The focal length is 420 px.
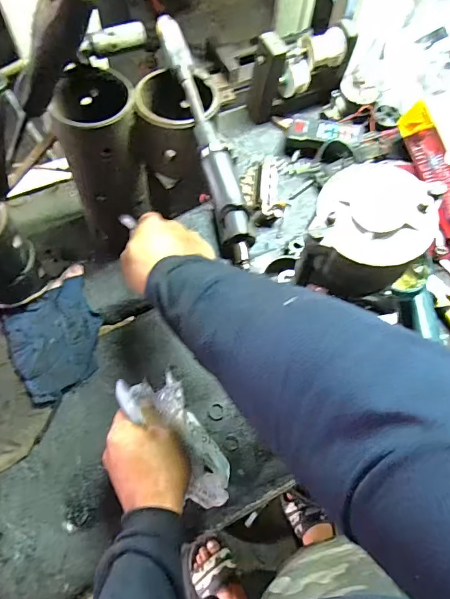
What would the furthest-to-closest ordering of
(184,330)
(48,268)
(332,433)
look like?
(48,268), (184,330), (332,433)

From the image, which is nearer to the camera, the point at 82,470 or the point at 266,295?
the point at 266,295

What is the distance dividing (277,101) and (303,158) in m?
0.12

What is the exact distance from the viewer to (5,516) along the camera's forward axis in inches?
18.41

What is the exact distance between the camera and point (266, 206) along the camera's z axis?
628 millimetres

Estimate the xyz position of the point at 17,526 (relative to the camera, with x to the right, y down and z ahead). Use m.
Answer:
(-0.231, 0.253, 0.464)

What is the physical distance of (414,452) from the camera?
0.16 metres

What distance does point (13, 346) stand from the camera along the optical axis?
53.2 cm

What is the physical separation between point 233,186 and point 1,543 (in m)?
0.45

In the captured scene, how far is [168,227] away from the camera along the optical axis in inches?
17.74

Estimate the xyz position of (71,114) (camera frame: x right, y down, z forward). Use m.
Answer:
(-0.176, -0.212, 0.479)

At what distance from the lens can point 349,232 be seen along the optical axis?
0.28 m

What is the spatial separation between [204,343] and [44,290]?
0.34 m

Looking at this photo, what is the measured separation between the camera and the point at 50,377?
0.52 metres

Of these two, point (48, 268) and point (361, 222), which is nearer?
point (361, 222)

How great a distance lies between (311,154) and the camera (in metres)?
0.69

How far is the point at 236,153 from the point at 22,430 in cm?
51.8

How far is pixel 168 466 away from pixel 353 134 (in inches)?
22.80

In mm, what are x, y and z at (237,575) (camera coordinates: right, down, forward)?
(33, 726, 1098)

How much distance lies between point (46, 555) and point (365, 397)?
17.42 inches

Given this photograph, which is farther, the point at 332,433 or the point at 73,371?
the point at 73,371

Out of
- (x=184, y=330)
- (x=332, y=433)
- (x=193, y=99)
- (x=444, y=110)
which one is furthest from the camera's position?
(x=444, y=110)

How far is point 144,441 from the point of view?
39.7 centimetres
